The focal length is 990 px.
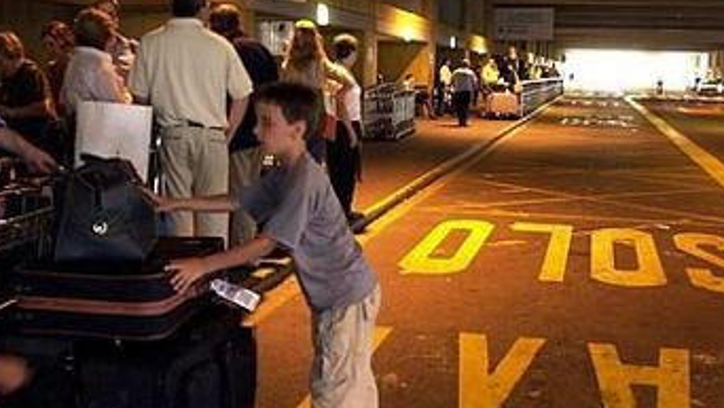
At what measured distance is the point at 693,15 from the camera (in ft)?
190

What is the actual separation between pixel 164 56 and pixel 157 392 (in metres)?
3.18

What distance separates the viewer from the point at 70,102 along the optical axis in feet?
21.7

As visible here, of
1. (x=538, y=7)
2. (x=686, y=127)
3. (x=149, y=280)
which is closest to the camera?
(x=149, y=280)

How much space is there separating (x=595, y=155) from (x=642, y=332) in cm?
1361

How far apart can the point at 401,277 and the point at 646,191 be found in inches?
276

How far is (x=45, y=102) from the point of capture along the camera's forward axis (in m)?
7.44

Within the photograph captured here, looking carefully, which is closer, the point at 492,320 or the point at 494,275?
the point at 492,320

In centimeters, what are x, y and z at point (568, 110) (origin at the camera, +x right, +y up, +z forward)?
(816, 366, 3940)

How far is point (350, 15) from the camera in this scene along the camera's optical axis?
2334 cm

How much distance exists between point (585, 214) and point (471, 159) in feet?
21.4

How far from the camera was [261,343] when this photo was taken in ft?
20.3

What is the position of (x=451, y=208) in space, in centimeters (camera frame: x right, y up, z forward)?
(110, -6, 1214)

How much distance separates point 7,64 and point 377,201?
5103mm

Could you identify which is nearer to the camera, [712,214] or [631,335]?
[631,335]

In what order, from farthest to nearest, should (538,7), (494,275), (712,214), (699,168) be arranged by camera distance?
(538,7)
(699,168)
(712,214)
(494,275)

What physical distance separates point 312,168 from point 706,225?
8.30 metres

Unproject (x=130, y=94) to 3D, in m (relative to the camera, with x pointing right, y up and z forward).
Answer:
(-1.53, 0.72, 6.55)

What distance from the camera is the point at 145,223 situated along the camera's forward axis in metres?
3.89

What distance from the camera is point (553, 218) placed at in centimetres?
1141

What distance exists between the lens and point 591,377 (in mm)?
5600

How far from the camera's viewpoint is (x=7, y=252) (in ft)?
14.8
